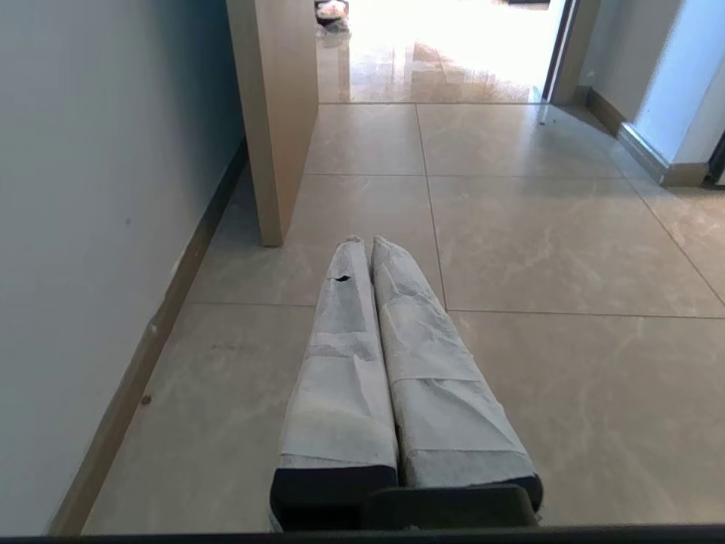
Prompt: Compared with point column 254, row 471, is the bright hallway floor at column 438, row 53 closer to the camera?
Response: nope

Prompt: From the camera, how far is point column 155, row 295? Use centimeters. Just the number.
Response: 98.7

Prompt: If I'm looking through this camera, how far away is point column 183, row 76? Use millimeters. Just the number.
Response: 1104

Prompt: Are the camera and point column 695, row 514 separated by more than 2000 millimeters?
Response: nope

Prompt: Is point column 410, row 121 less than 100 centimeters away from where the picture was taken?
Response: nope

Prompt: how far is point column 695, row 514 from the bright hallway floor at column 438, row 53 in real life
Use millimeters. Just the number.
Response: 2368

